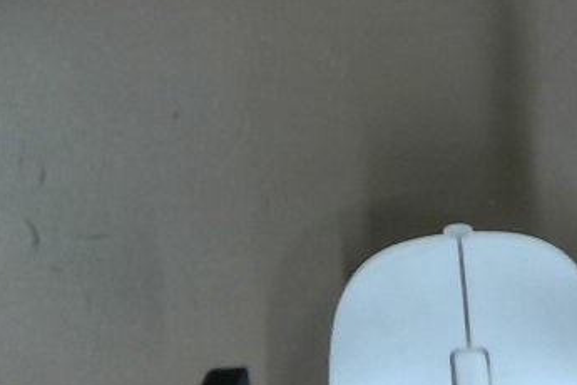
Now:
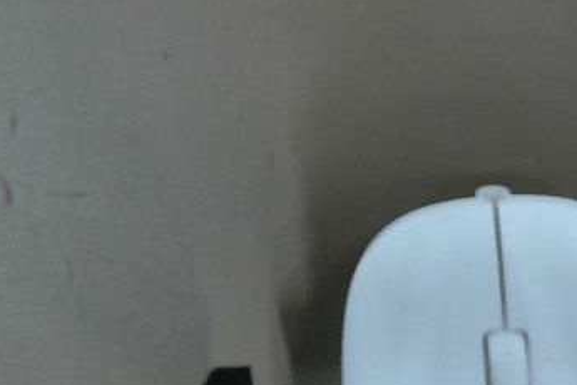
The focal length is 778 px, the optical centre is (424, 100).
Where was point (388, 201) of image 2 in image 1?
[368, 239]
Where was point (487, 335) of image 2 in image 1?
[453, 354]
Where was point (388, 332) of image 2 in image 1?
[368, 352]
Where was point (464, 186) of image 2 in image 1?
[433, 225]
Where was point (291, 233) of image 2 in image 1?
[284, 268]
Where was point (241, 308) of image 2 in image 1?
[239, 336]
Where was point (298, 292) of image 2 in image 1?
[290, 320]
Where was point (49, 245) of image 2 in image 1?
[70, 282]
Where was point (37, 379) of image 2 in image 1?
out of view
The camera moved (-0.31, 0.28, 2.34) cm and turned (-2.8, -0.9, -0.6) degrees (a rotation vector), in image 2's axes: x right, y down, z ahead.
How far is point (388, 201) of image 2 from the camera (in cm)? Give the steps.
Match in image 1: (368, 239)
Lens distortion: small
Without the rotation = (368, 239) rotated by (2.8, 0.9, 0.6) degrees = (379, 199)
Disparity in x = 379 − 388 = -9 px, too small to triangulate
Depth ≈ 14.6 cm
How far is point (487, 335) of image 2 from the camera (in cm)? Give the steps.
Match in image 1: (453, 354)
Lens distortion: small
Without the rotation = (453, 354) rotated by (2.8, 0.9, 0.6) degrees = (462, 313)
Disparity in x = 462 − 487 = -25 px
Pixels from centre = 462 − 424 = 38 px
Depth = (focal length × move right − pixels from centre × move ahead) ÷ disparity = (778 × (-0.31) − 38 × 2.34) ÷ (-25) = (-241.18 − 88.92) ÷ (-25) = -330.1 ÷ (-25) = 13.2 cm
